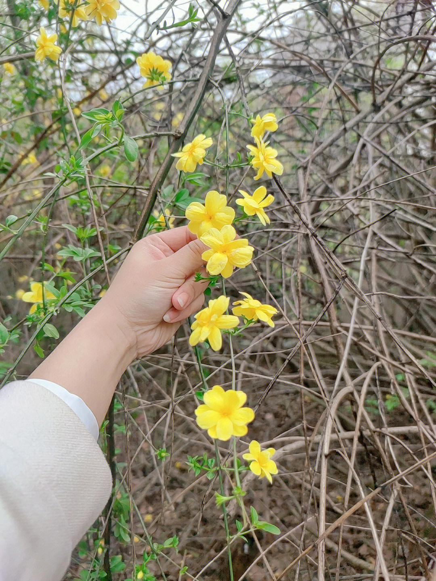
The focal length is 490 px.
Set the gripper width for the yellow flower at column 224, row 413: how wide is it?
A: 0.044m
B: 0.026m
A
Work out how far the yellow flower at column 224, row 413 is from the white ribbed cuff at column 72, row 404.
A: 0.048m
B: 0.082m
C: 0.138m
C
